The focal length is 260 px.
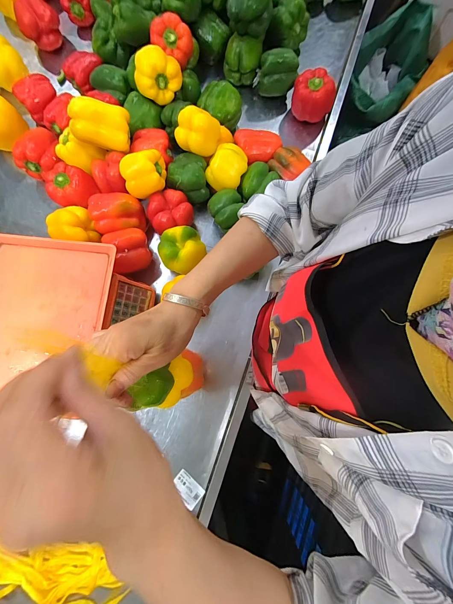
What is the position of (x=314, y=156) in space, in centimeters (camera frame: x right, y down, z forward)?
(21.7, -35.8, 64.9)

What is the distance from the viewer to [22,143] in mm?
561

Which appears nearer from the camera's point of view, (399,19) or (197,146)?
(197,146)

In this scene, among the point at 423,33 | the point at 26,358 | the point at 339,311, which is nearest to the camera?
the point at 339,311

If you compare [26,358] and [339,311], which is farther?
[26,358]

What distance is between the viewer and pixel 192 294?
28.5 centimetres

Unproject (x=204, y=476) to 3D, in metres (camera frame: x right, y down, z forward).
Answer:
(-0.042, 0.338, 0.509)

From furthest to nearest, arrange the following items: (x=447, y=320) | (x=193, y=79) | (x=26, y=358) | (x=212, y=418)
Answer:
(x=193, y=79), (x=212, y=418), (x=26, y=358), (x=447, y=320)

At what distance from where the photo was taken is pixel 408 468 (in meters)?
0.157

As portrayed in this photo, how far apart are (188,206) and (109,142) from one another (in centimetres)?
20.3

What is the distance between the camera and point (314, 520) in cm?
53.4

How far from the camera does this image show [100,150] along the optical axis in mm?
583

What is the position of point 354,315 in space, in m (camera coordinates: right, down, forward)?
(0.110, 0.012, 0.227)

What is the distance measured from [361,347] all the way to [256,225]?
18.3 cm

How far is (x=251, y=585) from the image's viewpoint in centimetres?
18.9

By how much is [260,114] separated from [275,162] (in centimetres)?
23.1

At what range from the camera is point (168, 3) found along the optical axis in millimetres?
583

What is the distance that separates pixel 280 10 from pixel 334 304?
31.74 inches

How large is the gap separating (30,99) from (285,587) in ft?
3.076

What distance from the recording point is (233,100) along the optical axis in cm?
58.6

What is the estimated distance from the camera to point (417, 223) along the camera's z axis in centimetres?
18.4

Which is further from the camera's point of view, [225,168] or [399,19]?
[399,19]

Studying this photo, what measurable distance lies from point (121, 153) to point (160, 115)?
13.7cm
